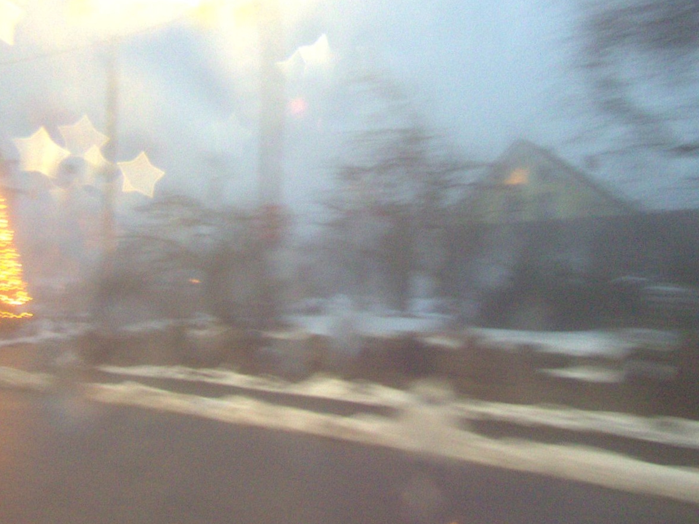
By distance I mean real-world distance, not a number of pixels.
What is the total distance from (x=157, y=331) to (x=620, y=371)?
853cm

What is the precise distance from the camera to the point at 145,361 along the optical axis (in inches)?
439

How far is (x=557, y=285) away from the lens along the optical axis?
12707 millimetres

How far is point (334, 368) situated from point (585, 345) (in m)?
3.40

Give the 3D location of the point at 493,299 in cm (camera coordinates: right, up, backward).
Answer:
(330, -85, -1373)

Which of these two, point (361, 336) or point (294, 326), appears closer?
point (361, 336)

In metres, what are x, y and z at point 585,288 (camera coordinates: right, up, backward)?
(5.03, -0.56, -12.81)

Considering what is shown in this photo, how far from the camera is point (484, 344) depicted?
24.1 feet

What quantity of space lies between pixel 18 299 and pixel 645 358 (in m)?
18.6

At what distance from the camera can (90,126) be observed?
1.99 m

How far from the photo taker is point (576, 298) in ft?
42.1

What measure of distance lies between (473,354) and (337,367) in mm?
2116

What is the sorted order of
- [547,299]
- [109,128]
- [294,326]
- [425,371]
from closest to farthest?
[109,128] < [425,371] < [294,326] < [547,299]

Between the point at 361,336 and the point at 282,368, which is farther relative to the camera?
the point at 282,368

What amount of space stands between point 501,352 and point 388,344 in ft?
5.58

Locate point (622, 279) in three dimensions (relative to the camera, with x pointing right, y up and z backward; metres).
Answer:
(6.09, -0.39, -13.48)

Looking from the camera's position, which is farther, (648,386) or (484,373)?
(484,373)

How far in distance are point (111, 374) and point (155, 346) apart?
3.09 ft

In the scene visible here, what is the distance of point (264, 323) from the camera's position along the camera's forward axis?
9368mm

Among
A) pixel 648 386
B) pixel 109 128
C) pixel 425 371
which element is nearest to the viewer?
pixel 109 128

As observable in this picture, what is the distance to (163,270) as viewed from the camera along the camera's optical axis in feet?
42.3

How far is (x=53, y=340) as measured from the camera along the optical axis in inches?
696

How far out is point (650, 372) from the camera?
6274 millimetres
